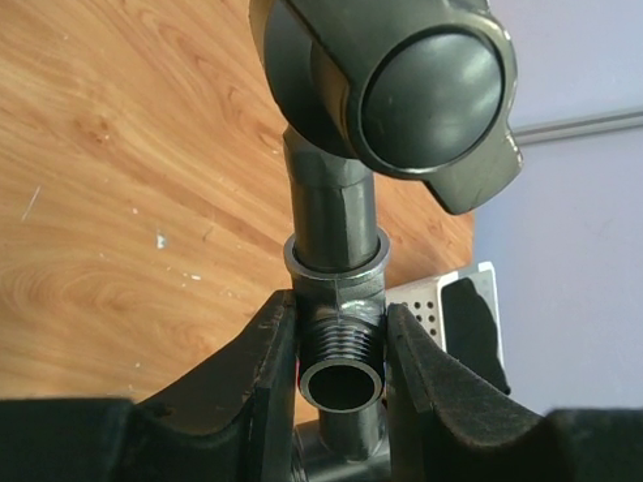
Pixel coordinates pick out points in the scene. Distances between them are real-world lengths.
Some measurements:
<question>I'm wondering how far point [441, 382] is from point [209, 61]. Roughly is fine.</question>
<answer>16 inches.</answer>
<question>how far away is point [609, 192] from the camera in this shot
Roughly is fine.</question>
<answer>37 inches.</answer>
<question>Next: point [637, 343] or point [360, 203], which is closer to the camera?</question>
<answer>Point [360, 203].</answer>
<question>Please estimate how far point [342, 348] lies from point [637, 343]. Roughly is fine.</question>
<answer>33 inches.</answer>
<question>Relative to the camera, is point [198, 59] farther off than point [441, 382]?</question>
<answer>Yes.</answer>
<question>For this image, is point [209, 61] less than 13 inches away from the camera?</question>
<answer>No.</answer>
